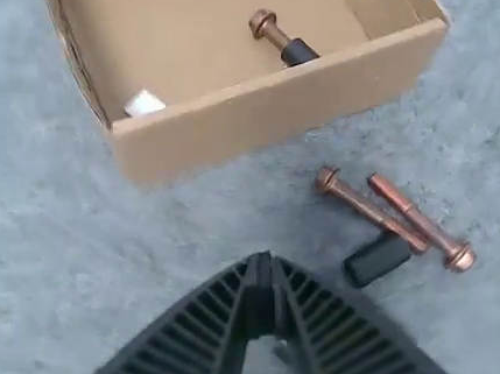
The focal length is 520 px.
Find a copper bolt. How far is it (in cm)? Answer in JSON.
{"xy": [459, 254], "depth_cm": 29.0}
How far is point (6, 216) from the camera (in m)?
0.276
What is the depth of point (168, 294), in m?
0.272
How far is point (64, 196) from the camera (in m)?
0.285
